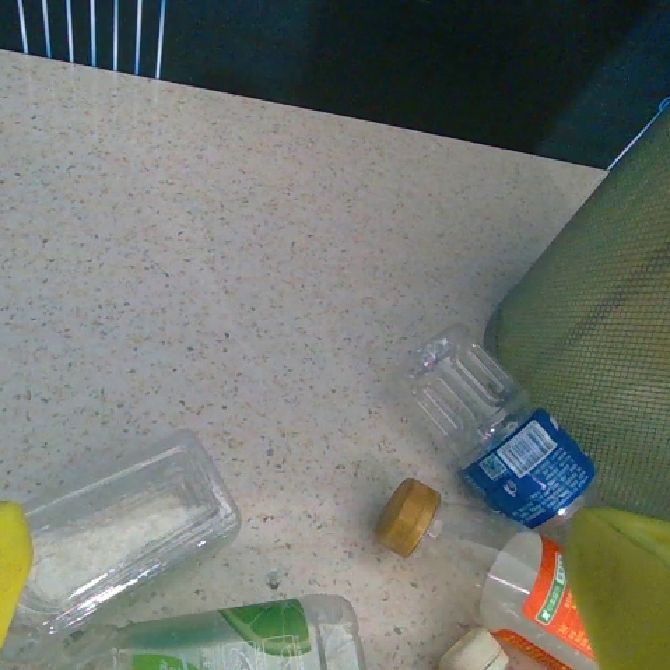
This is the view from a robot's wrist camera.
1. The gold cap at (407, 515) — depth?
It's 28.1 cm away.
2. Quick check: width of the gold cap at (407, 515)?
Just about 2.6 cm.
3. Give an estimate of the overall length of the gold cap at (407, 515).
Estimated 3.8 cm.
